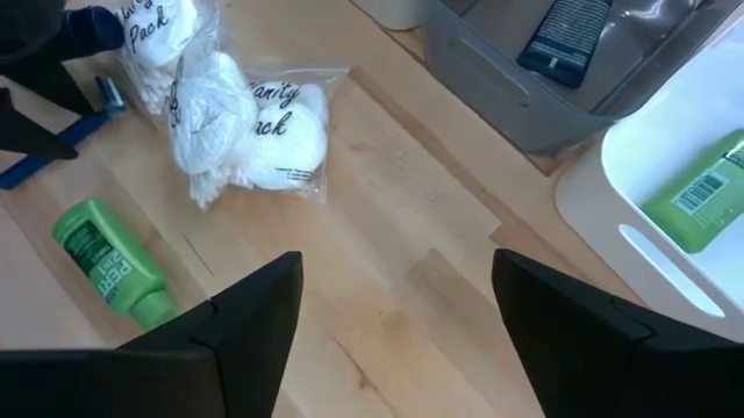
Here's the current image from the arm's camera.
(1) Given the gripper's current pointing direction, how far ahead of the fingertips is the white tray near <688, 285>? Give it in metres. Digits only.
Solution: 0.057
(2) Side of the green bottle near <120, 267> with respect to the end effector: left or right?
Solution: left
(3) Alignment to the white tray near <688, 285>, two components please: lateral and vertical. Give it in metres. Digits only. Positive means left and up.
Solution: -0.139, -0.041
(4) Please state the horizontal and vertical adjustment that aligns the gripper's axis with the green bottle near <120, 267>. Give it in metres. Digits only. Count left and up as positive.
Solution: 0.169, -0.064
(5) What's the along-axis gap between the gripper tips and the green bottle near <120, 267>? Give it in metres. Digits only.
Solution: 0.114
